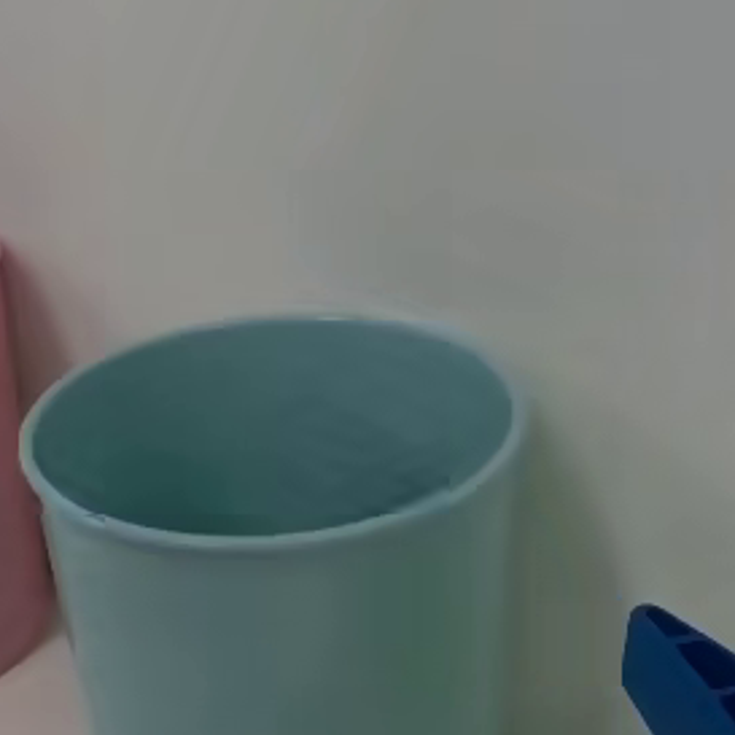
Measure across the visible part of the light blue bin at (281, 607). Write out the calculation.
Actual span ≈ 13.3 cm
Opposite edges: (82, 673), (492, 706)
Span in the image = √((492 − 82)² + (706 − 673)²) = 411 px
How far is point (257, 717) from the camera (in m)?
0.309
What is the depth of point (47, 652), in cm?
59.9
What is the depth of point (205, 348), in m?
0.418
